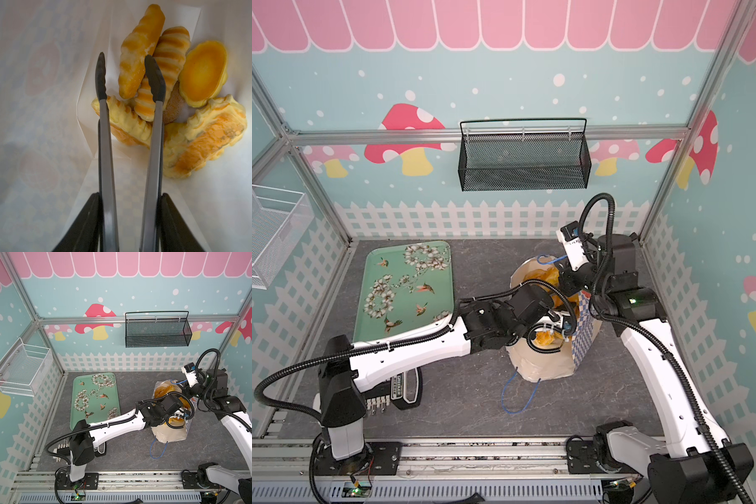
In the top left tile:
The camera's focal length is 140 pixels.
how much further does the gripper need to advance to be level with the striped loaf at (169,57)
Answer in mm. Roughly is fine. 142 mm.
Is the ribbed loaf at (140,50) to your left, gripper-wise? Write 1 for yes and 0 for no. 0
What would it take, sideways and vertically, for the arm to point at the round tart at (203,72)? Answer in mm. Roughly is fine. Right by 101 mm; up by 59 mm.
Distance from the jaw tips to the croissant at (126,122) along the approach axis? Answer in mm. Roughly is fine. 118 mm.
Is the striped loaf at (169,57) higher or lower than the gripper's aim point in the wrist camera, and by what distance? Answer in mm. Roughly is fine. Up by 76 mm.
